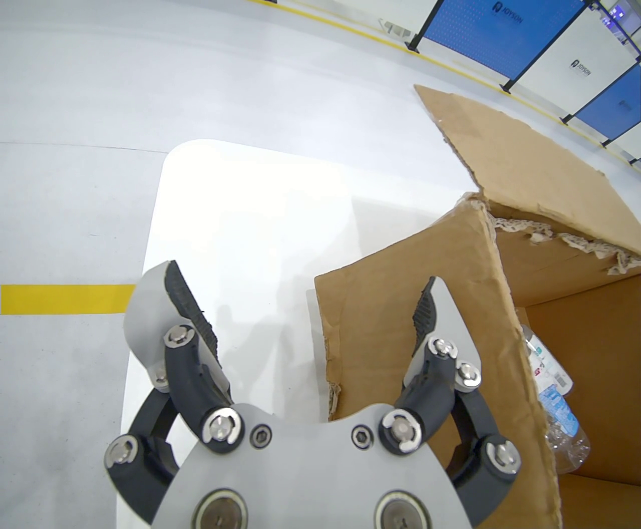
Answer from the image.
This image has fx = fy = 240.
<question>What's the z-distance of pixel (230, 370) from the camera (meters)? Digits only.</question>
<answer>0.195</answer>
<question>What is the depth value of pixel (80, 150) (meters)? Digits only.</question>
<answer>0.900</answer>
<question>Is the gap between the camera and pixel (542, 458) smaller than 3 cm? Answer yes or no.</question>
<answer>No</answer>
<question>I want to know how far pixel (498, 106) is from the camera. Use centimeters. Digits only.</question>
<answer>243.9</answer>
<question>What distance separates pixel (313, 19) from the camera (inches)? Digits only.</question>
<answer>74.9</answer>
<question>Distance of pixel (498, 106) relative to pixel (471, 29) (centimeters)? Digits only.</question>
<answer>81.1</answer>
